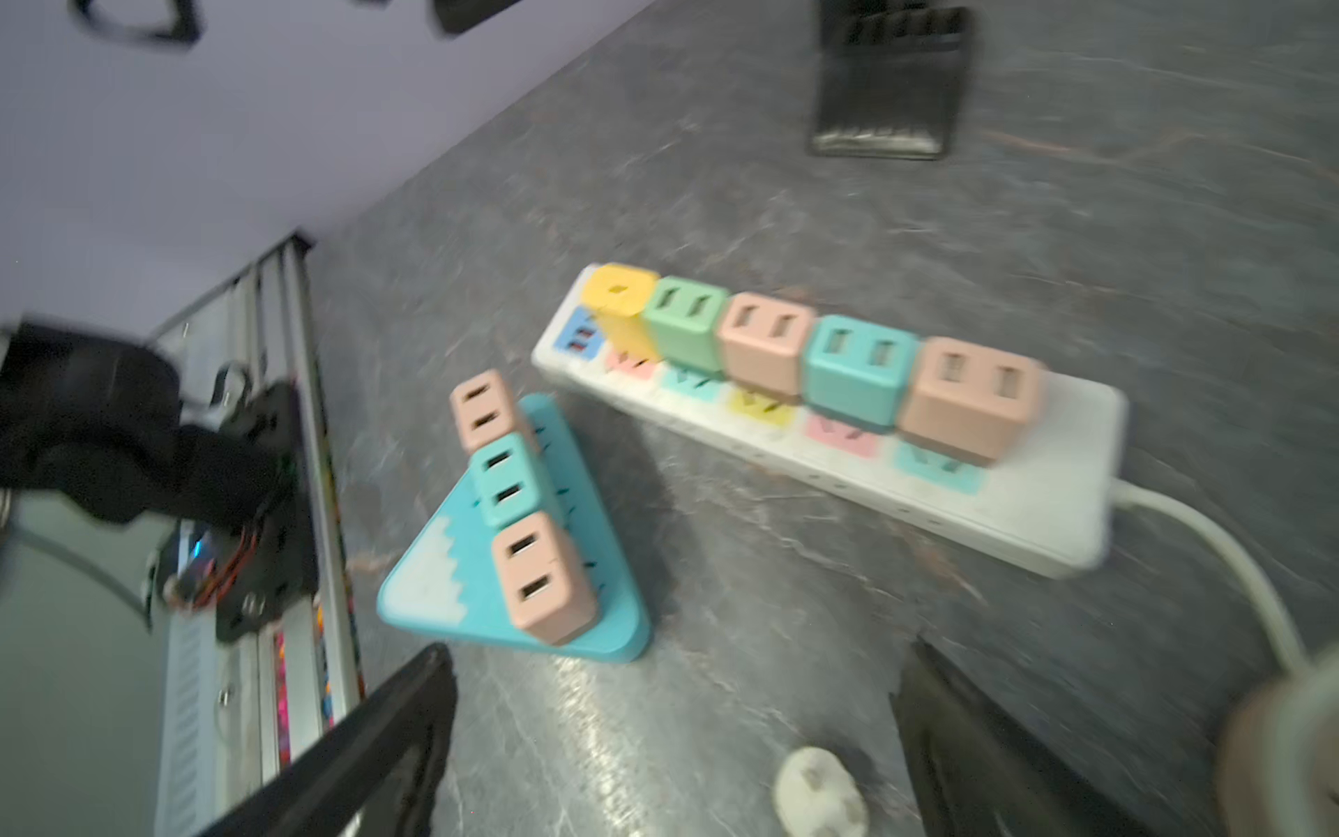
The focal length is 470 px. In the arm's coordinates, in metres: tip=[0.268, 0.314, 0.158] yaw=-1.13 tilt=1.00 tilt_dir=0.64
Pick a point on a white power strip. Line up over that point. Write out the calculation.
White power strip: at (1025, 510)
Where the gripper would land: (764, 685)
Offset right in the picture ≈ 0.114 m
Offset up in the picture ≈ 0.060 m
Picture right, in the arm's axes = (cos(yaw), sin(yaw)) = (cos(-1.13), sin(-1.13)) = (0.427, -0.904)
Picture up, in the arm's axes = (-sin(yaw), cos(yaw)) = (0.904, 0.427)
Move = offset right · picture right + offset up · picture up = 0.114 · (0.427, -0.904) + 0.060 · (0.904, 0.427) = (0.103, -0.077) m
Goal = tip + move = (0.268, 0.314) + (0.103, -0.077) = (0.371, 0.237) m
Length of the move = √(0.103² + (-0.077)²) = 0.129 m
Lined up before moving (within 0.02 m)? 0.129 ≥ 0.02, so no
